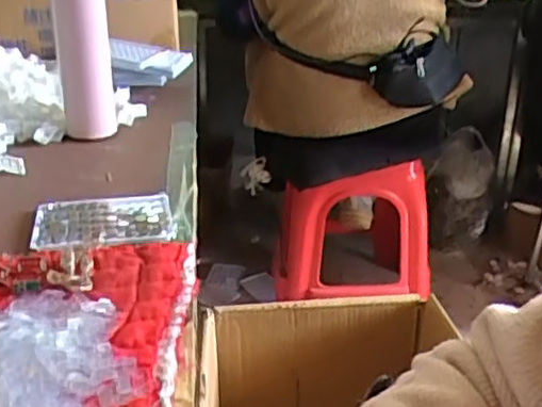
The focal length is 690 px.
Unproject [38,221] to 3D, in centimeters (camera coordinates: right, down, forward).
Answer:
(-22.9, 1.7, 69.1)

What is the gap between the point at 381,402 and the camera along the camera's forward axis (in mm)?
352

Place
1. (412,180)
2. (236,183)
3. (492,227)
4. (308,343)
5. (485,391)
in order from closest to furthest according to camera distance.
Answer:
1. (485,391)
2. (308,343)
3. (412,180)
4. (492,227)
5. (236,183)

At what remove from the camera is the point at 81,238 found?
0.647 meters

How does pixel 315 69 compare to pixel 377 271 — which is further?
pixel 377 271

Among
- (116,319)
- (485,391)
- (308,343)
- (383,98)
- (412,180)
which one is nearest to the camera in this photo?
(485,391)

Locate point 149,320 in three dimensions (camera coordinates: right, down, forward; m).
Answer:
(-0.092, 0.089, 0.530)

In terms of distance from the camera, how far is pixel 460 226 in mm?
2013

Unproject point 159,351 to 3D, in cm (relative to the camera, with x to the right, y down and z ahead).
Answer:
(-8.1, 10.7, 50.2)

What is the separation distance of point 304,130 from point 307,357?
2.092 feet

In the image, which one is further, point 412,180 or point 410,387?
point 412,180

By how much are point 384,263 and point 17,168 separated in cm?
138.4

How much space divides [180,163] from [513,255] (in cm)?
147.6

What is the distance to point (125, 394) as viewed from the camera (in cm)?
46.2

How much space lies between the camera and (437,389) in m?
0.351

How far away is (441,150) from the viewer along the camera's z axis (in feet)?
6.501

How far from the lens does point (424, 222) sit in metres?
1.650

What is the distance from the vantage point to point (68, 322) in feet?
1.722

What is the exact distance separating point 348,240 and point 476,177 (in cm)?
43.4

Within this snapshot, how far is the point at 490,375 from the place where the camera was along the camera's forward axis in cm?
35.2

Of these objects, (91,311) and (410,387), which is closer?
(410,387)

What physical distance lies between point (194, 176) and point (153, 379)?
0.346m

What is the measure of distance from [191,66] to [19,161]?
40.5 cm
